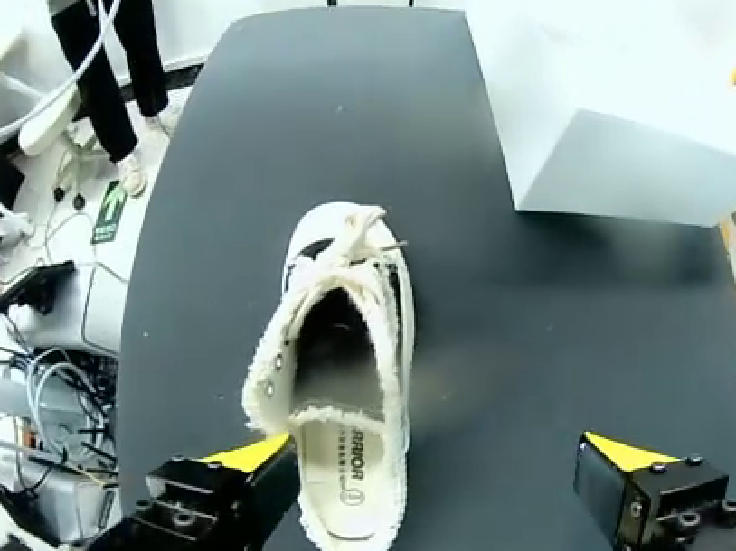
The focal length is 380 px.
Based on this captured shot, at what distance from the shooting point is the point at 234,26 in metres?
0.491

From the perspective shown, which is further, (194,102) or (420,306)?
(194,102)

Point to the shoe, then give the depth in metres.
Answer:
(340,403), 0.213 metres

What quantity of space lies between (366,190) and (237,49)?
334mm

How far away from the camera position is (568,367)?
28.3cm

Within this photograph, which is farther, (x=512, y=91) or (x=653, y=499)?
(x=512, y=91)

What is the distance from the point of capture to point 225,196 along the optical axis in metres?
0.357

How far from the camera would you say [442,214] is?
34.0 cm

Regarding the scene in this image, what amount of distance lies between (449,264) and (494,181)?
10.5 centimetres

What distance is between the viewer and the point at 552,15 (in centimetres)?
26.4

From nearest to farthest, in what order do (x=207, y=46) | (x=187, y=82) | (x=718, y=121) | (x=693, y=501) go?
(x=693, y=501)
(x=718, y=121)
(x=207, y=46)
(x=187, y=82)

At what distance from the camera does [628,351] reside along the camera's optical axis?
285 millimetres

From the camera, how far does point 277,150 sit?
0.375m

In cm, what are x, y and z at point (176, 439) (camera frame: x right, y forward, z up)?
(-16.9, 27.2, -13.1)

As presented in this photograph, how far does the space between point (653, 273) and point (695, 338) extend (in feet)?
0.286

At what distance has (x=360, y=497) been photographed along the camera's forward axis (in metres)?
0.236

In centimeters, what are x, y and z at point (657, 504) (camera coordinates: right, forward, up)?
(5.5, 4.8, -4.5)

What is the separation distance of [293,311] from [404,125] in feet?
0.837
